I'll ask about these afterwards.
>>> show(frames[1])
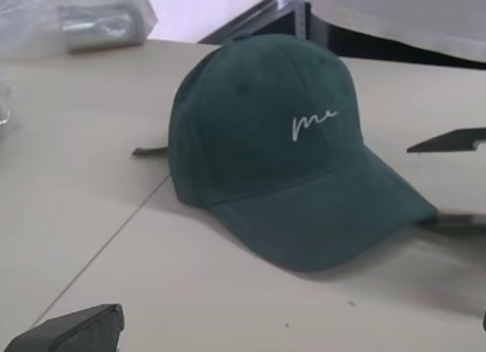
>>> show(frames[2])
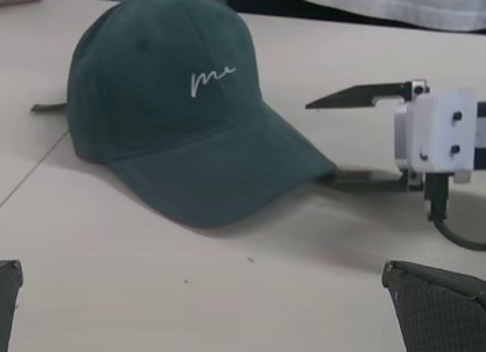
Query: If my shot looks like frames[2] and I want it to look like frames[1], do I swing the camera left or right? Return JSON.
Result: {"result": "left"}
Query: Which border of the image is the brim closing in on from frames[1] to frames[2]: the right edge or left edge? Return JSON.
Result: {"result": "left edge"}
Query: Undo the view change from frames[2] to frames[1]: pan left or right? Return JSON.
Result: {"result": "right"}
